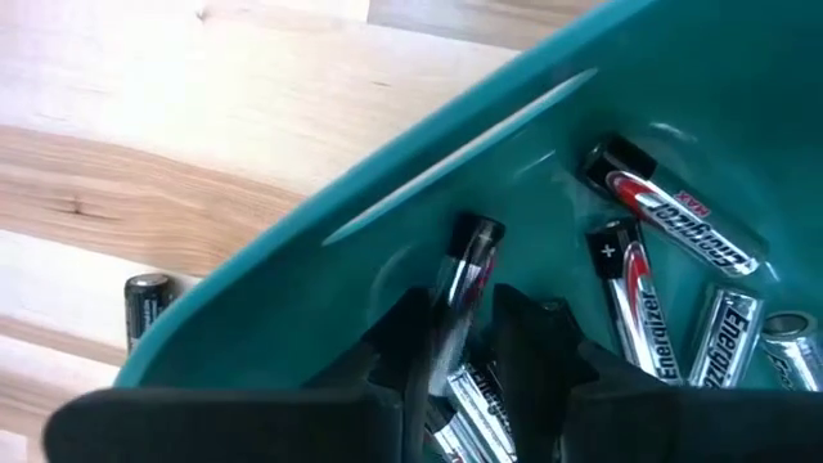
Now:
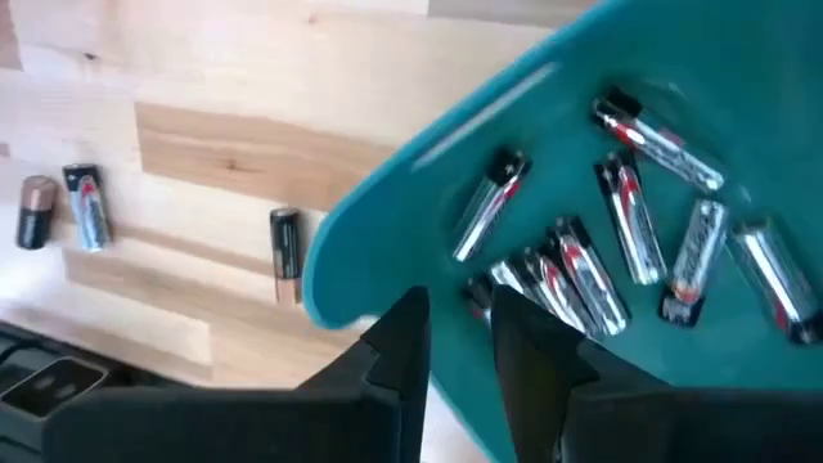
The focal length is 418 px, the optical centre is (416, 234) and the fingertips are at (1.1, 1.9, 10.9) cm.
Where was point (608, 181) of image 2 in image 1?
[609, 261]
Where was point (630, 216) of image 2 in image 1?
[637, 308]
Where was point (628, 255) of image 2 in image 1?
[633, 359]
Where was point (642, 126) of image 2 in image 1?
[655, 189]
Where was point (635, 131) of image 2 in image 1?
[646, 195]
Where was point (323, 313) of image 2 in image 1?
out of view
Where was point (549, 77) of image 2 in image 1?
[537, 116]
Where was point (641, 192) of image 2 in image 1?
[651, 277]
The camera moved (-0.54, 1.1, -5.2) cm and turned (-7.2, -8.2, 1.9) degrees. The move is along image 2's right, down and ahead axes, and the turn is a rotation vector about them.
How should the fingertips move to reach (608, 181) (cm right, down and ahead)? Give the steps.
Match in image 1: (609, 261)
Lens distortion: small
Without the rotation = (609, 261) rotated by (7.2, 8.2, -1.9) degrees = (687, 200)
Shift in x = 687 - 608 = 79 px
Pixels from centre = 687 - 416 = 271 px
Depth = (focal length * move right - pixels from centre * move ahead) / shift = (418 * (-0.54) - 271 * (-5.2)) / 79 = (-225.72 - (-1409.2)) / 79 = 1183.48 / 79 = 15.0 cm
Right of the camera = (x - centre x) * depth / focal length = (608 - 416) * 15.0 / 418 = 6.9 cm
Down from the camera = (y - centre y) * depth / focal length = (181 - 234) * 15.0 / 418 = -1.9 cm
From the fingertips = (right, down, depth) - fingertips = (6.9, -1.9, 15.0) - (1.1, 1.9, 10.9) = (5.8, -3.8, 4.1) cm
Between the fingers? no
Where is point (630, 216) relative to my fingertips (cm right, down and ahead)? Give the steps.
Match in image 1: (637, 308)
Lens distortion: small
Without the rotation = (637, 308) rotated by (7.2, 8.2, -1.9) degrees = (718, 250)
Shift in x = 718 - 630 = 88 px
Pixels from centre = 718 - 416 = 302 px
Depth = (focal length * move right - pixels from centre * move ahead) / shift = (418 * (-0.54) - 302 * (-5.2)) / 88 = (-225.72 - (-1570.4)) / 88 = 1344.68 / 88 = 15.3 cm
Right of the camera = (x - centre x) * depth / focal length = (630 - 416) * 15.3 / 418 = 7.8 cm
Down from the camera = (y - centre y) * depth / focal length = (216 - 234) * 15.3 / 418 = -0.7 cm
From the fingertips = (right, down, depth) - fingertips = (7.8, -0.7, 15.3) - (1.1, 1.9, 10.9) = (6.7, -2.6, 4.4) cm
Between the fingers? no
